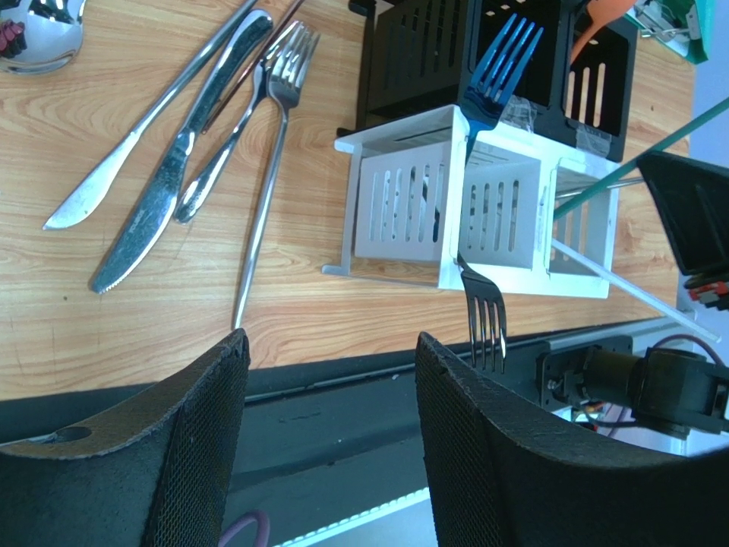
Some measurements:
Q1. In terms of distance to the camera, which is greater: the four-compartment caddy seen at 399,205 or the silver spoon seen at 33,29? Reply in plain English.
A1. The four-compartment caddy is further away.

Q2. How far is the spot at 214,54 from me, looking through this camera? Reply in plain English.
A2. The depth is 0.330 m.

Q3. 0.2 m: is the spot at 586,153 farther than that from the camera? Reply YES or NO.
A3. YES

